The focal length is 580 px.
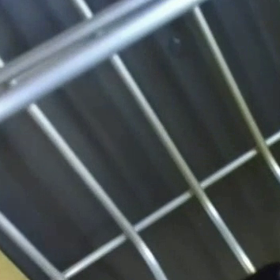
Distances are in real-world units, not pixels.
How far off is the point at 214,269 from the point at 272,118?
0.07 metres

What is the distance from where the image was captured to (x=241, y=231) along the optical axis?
0.788ft

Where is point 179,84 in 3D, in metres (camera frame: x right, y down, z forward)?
(0.014, -0.019, 0.208)

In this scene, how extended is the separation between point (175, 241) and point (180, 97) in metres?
0.06

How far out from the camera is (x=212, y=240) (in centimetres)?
23.8

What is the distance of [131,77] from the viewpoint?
20.3cm

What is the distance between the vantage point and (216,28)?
20.3 cm

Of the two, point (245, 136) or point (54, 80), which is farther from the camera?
point (245, 136)

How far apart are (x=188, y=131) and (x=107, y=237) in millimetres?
51

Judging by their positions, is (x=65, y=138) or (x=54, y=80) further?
(x=65, y=138)

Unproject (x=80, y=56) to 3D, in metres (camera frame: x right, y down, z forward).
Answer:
(-0.011, -0.016, 0.119)

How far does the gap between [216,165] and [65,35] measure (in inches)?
3.66

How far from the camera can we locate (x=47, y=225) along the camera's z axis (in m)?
0.22

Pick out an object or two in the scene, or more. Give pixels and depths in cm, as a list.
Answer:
- drying rack (145,139): 21.3 cm

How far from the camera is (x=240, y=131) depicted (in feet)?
0.72

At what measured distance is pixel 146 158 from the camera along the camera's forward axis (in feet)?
0.71

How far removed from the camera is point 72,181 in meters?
0.21

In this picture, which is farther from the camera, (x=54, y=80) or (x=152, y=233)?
(x=152, y=233)
